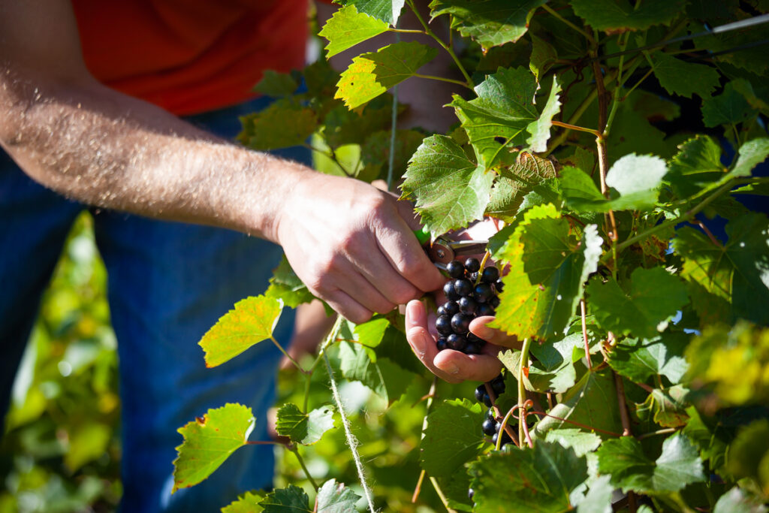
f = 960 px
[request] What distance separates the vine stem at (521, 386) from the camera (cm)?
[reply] 73.7 centimetres.
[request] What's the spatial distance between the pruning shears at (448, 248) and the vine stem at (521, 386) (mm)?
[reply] 169 millimetres.
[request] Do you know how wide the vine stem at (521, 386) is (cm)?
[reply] 0.5 centimetres.
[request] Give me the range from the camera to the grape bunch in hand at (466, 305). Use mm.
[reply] 800 millimetres.
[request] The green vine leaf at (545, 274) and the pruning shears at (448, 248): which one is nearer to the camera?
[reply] The green vine leaf.
